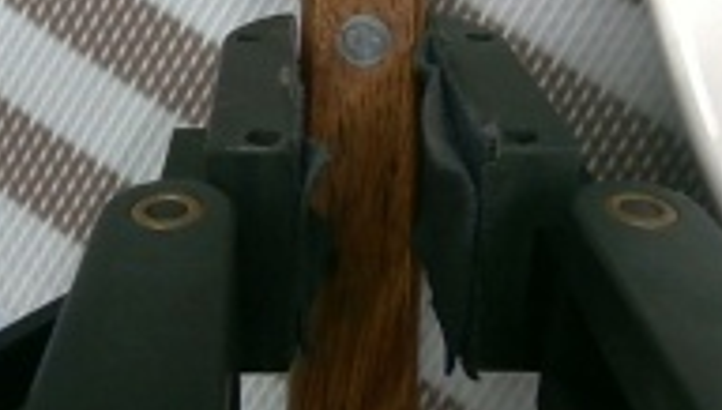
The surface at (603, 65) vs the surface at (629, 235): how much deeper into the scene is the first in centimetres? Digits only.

3.6

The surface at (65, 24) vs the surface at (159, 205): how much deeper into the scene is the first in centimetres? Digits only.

3.8

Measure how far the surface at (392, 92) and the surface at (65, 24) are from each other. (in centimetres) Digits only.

5.1

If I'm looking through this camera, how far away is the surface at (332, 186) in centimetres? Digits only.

9.5

